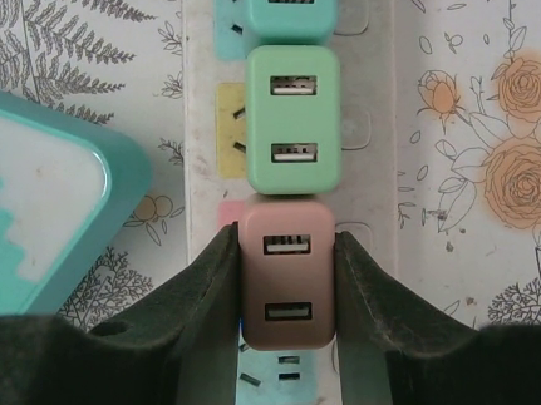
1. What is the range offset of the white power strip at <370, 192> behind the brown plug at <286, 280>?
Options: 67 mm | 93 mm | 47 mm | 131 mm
47 mm
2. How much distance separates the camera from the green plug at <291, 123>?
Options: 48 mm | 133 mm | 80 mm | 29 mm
133 mm
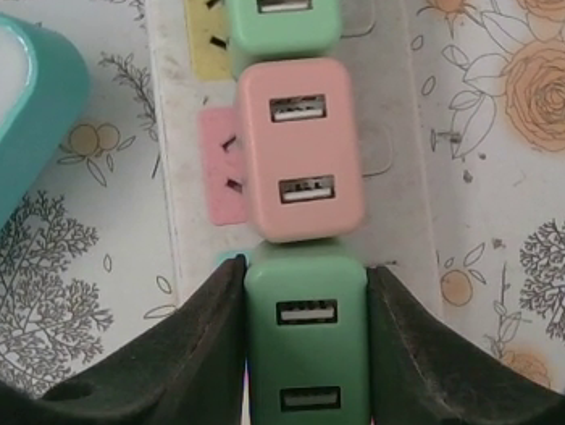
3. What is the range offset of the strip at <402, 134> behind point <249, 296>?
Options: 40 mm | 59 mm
59 mm
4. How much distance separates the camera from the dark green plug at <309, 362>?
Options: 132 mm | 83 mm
132 mm
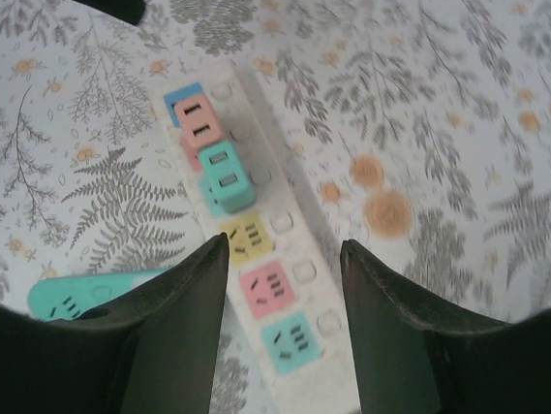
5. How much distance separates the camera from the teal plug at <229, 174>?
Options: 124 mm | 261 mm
261 mm
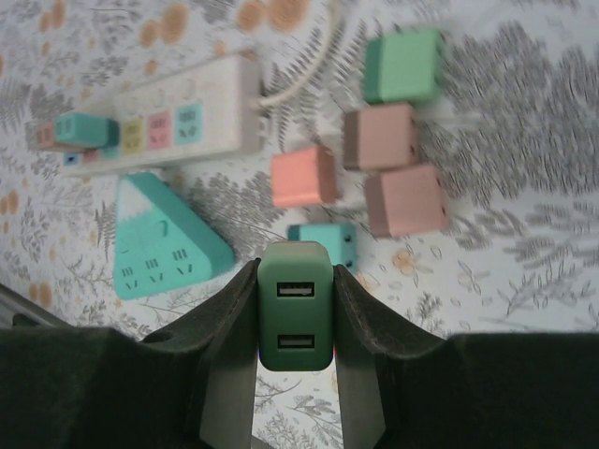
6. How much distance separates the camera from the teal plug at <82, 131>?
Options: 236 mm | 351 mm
351 mm
